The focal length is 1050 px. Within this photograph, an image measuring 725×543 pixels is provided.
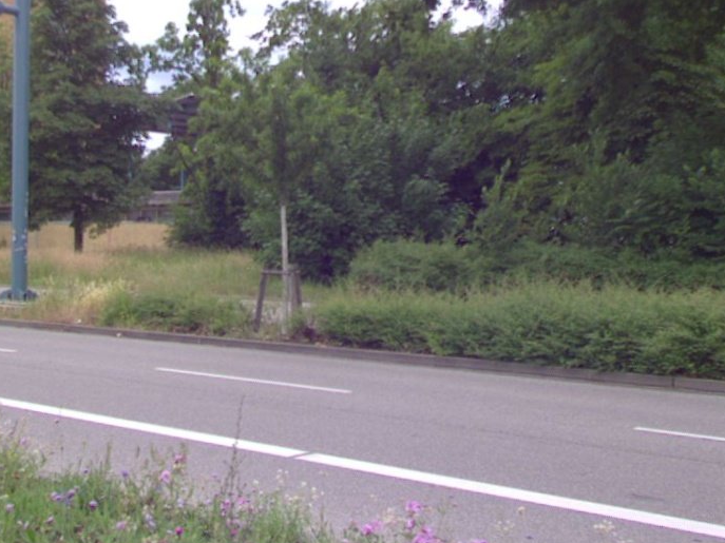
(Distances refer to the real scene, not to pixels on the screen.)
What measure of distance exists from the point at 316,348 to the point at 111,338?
164 inches

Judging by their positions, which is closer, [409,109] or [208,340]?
[208,340]

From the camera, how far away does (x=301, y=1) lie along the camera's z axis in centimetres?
3381

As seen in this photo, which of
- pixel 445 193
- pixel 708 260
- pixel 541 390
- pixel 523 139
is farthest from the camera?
pixel 523 139

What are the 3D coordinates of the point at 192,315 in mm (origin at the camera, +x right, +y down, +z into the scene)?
(-2823, 705, 17217)

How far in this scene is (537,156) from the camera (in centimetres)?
3145

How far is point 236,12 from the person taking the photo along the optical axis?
4165cm

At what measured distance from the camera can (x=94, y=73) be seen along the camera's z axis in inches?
1512

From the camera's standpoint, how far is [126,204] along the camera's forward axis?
36.5 meters

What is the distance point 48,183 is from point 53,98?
2.95 meters

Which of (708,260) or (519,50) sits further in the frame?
(519,50)

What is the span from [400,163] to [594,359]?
56.1ft

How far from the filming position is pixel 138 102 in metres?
37.5

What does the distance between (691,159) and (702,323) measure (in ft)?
31.7

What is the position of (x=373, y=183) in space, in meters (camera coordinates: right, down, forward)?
(0.24, -2.26, 27.76)

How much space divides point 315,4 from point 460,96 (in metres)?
6.84

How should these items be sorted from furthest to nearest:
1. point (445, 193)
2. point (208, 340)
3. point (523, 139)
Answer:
point (523, 139)
point (445, 193)
point (208, 340)

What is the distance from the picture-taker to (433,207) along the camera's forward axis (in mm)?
28966

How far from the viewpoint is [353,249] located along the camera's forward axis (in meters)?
27.4

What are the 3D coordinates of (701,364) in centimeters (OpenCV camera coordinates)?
(371, 99, 1215)

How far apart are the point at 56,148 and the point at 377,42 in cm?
1282

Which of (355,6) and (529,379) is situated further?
(355,6)

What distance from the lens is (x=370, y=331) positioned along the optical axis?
15.0 m
